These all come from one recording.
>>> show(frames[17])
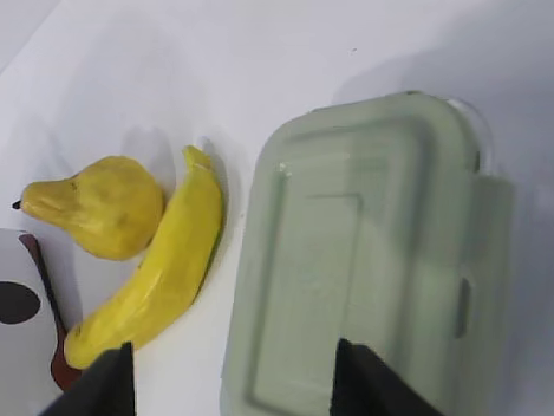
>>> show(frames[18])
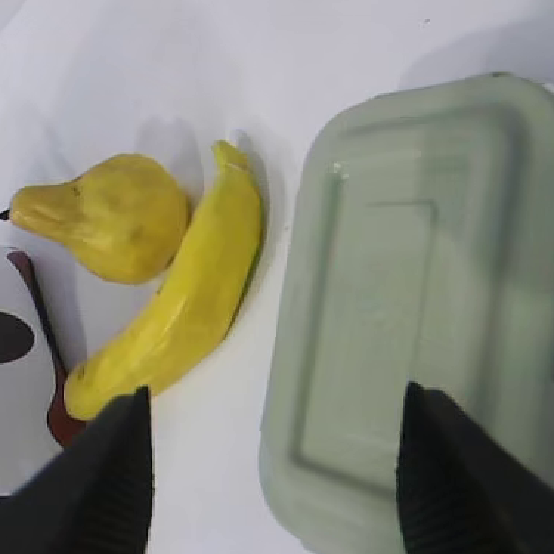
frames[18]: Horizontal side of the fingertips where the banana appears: left
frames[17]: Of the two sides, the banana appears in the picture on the left.
